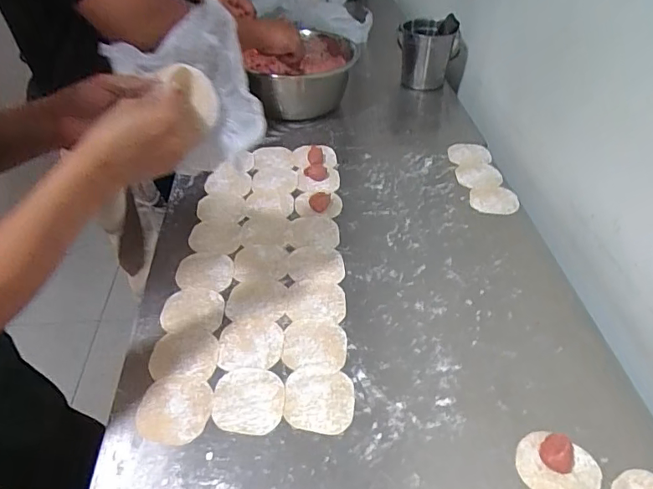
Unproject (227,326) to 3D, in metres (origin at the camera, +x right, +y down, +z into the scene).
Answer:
(-0.128, 0.106, 0.639)

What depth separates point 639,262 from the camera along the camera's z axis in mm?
635

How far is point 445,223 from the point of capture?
2.633ft

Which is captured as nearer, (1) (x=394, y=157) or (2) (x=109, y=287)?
(1) (x=394, y=157)

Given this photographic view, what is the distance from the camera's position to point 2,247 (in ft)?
1.33

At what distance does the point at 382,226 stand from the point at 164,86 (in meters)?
0.41

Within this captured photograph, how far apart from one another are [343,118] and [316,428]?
2.288 ft

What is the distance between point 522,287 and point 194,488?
488mm

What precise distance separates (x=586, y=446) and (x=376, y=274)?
326 millimetres

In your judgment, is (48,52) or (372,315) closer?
(372,315)

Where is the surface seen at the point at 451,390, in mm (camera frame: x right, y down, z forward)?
(144, 168, 572)

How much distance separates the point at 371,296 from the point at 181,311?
0.845ft

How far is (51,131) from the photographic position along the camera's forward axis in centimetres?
56.1

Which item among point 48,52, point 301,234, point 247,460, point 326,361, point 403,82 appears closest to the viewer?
point 247,460

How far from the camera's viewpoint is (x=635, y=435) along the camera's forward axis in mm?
532

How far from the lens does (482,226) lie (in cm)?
79.8

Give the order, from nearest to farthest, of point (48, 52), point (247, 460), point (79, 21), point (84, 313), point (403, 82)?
1. point (247, 460)
2. point (79, 21)
3. point (48, 52)
4. point (403, 82)
5. point (84, 313)

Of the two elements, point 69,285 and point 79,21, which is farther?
point 69,285

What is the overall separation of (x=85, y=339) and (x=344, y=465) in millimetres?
1356

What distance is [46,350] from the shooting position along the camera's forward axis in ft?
5.20

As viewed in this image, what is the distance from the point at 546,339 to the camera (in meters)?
0.64

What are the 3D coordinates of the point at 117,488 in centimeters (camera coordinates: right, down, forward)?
(-20.7, 24.2, 49.2)

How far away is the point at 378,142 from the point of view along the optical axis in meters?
0.99
